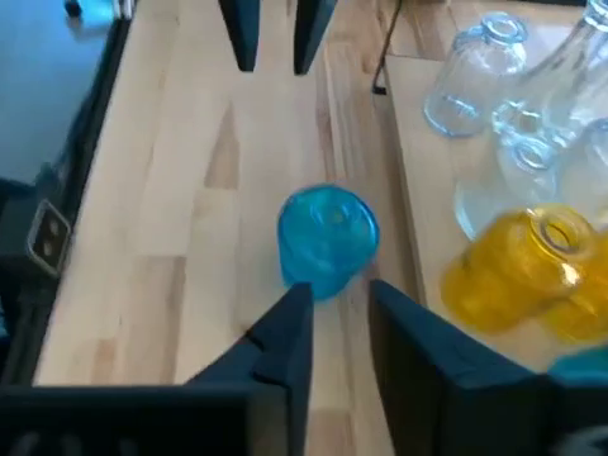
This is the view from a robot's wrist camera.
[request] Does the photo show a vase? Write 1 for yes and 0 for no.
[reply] 1
